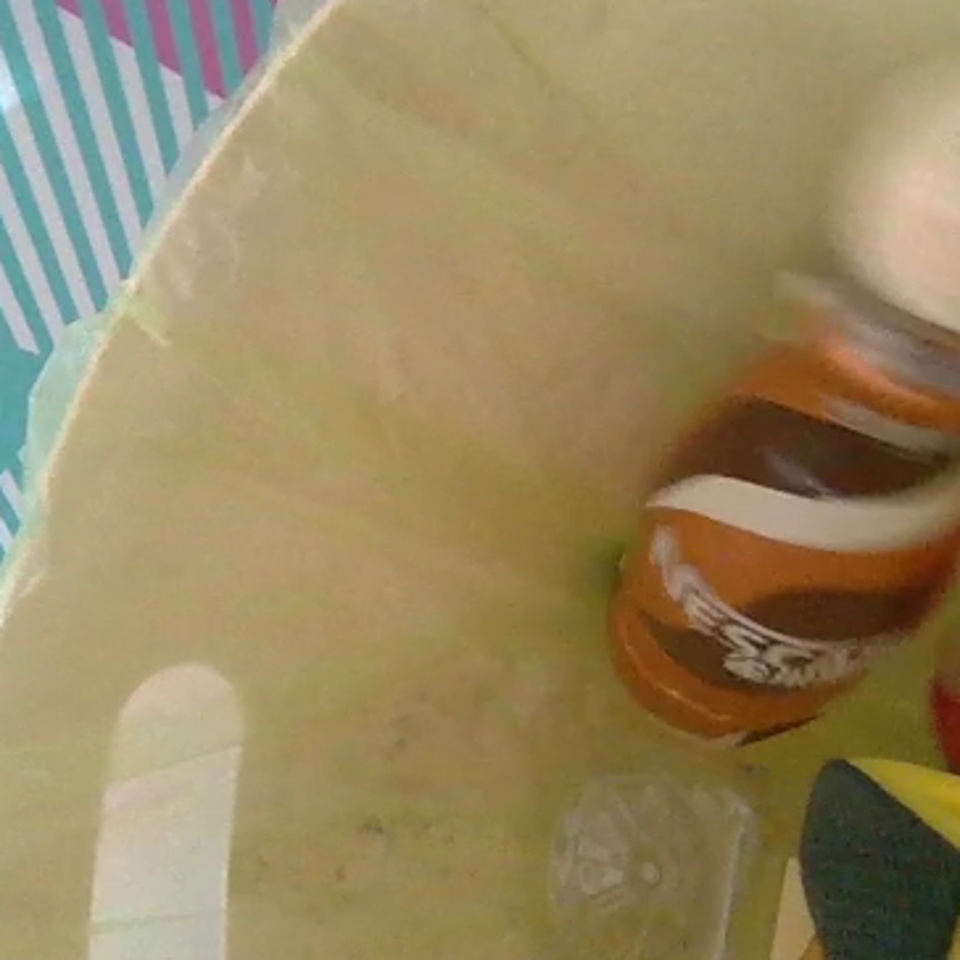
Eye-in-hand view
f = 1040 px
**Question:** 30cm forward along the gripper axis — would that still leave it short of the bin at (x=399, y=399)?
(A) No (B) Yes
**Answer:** A

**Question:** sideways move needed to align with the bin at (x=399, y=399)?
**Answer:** right 0.5cm

